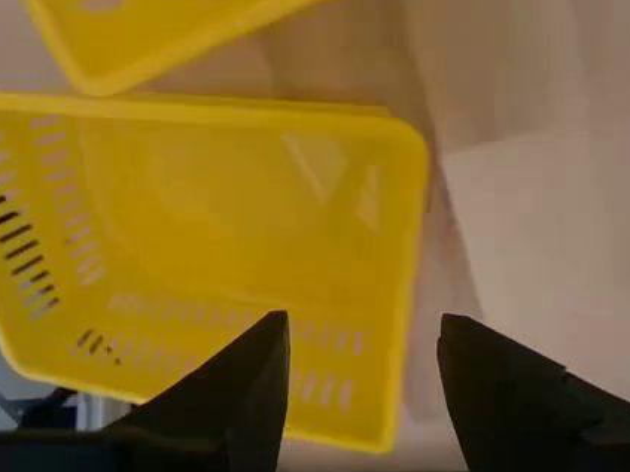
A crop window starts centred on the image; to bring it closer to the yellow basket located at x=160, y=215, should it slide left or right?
left

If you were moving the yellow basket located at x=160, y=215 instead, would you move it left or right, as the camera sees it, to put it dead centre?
right

